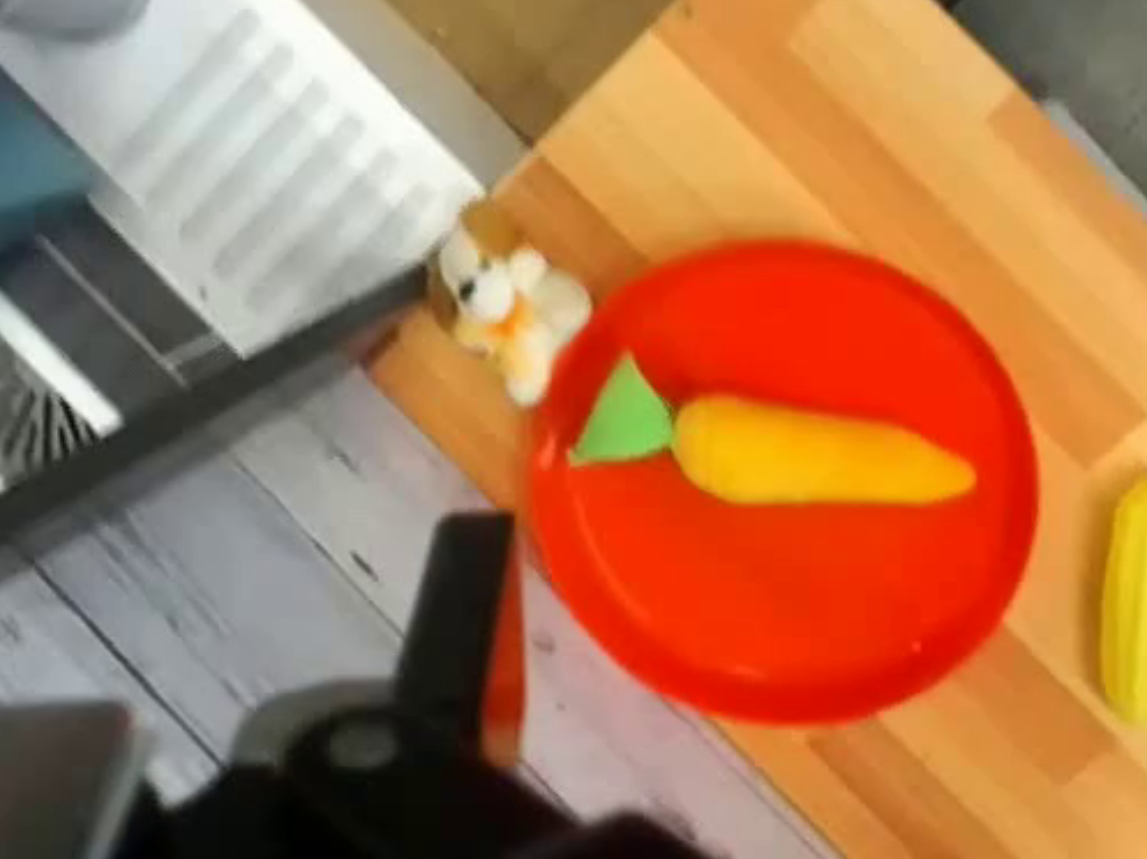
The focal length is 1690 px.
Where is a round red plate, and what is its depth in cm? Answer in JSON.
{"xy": [792, 622], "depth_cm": 63.4}
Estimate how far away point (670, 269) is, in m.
0.600
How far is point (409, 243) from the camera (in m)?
0.638
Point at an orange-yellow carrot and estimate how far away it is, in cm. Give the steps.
Pixel: (829, 456)
Opposite edges: (594, 409), (954, 498)
Span in the image = sqrt((954 - 594)^2 + (498 - 409)^2) = 371 px
True span: about 13.3 cm
Depth = focal length * true span / span in the image = 1690 * 13.3 / 371 = 60.6 cm
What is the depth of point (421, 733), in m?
0.113
